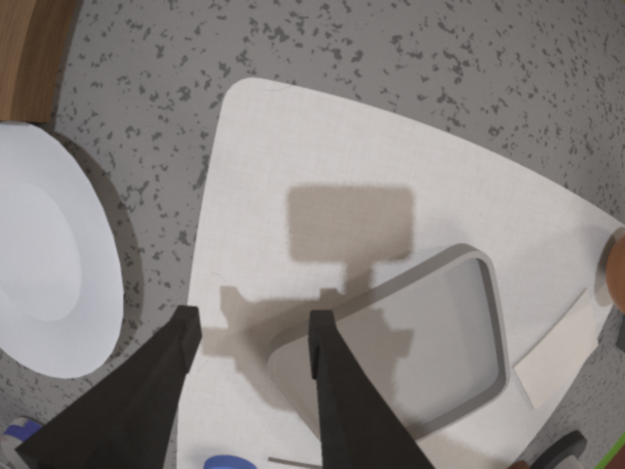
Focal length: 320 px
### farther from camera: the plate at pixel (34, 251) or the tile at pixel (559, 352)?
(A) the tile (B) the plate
A

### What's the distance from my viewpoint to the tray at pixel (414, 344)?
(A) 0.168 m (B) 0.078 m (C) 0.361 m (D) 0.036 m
A

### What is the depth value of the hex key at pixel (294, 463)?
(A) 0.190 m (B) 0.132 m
A

